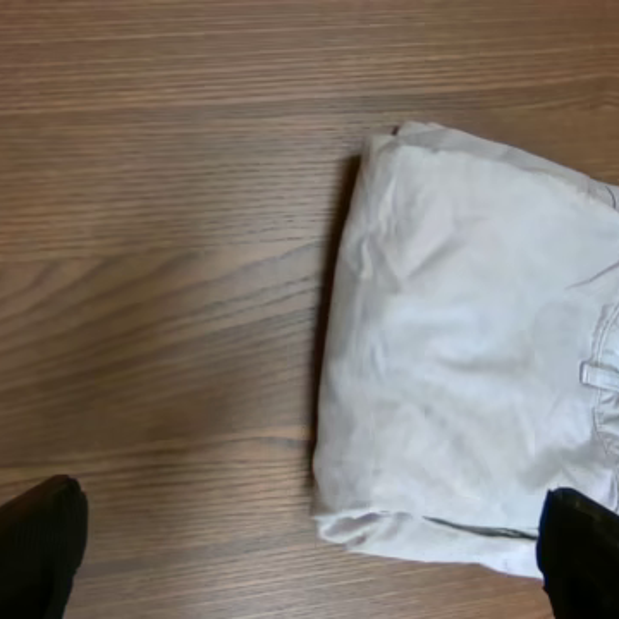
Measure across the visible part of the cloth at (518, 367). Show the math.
Real size ≈ 25.8 cm
Endpoints: (483, 564), (555, 166)
Apparent size = √((555 - 483)² + (564 - 166)²) = 404 px
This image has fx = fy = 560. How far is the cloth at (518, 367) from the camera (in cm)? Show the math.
Distance from the camera = focal length × real size / apparent size = 560 × 25.8 / 404 = 35.8 cm
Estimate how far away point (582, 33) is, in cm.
39.6
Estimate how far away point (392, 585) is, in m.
0.391
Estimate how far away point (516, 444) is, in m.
0.359
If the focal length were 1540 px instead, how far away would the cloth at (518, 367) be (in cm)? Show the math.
Distance from the camera = focal length × real size / apparent size = 1540 × 25.8 / 404 = 98.3 cm
